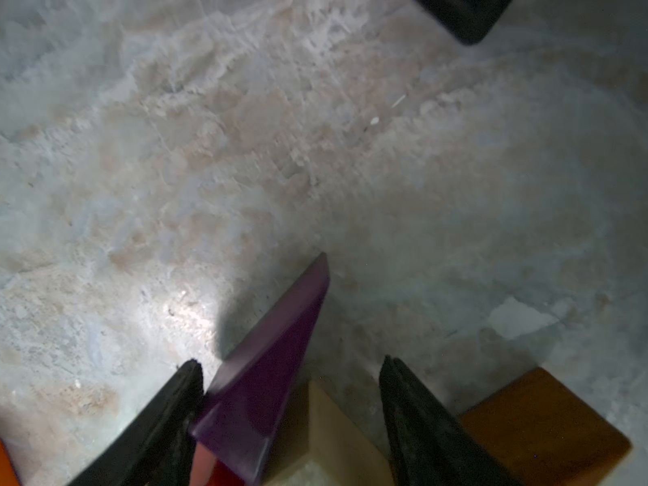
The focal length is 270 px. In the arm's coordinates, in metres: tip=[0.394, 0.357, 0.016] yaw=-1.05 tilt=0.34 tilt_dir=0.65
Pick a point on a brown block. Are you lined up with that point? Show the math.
Brown block: pixel (539, 420)
Where the gripper would land: (288, 396)
Offset right in the picture: about 0.079 m
Offset up in the picture: about -0.001 m
Picture right, in the arm's axes = (cos(yaw), sin(yaw)) = (cos(-1.05), sin(-1.05)) = (0.498, -0.867)
Picture up, in the arm's axes = (-sin(yaw), cos(yaw)) = (0.867, 0.498)
Move = offset right * picture right + offset up * picture up = 0.079 * (0.498, -0.867) + (-0.001) * (0.867, 0.498) = (0.038, -0.069) m
Goal = tip + move = (0.394, 0.357) + (0.038, -0.069) = (0.432, 0.288) m
Distance to move = sqrt(0.038^2 + (-0.069)^2) = 0.079 m
Lined up (within 0.02 m)? 0.079 >= 0.02, so no
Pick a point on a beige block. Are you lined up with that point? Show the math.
Beige block: pixel (332, 433)
Where the gripper would land: (288, 396)
Offset right in the picture: about 0.015 m
Offset up in the picture: about -0.006 m
Picture right, in the arm's axes = (cos(yaw), sin(yaw)) = (cos(-1.05), sin(-1.05)) = (0.498, -0.867)
Picture up, in the arm's axes = (-sin(yaw), cos(yaw)) = (0.867, 0.498)
Move = offset right * picture right + offset up * picture up = 0.015 * (0.498, -0.867) + (-0.006) * (0.867, 0.498) = (0.002, -0.016) m
Goal = tip + move = (0.394, 0.357) + (0.002, -0.016) = (0.396, 0.341) m
Distance to move = sqrt(0.002^2 + (-0.016)^2) = 0.016 m
Lined up (within 0.02 m)? 0.016 < 0.02, so yes
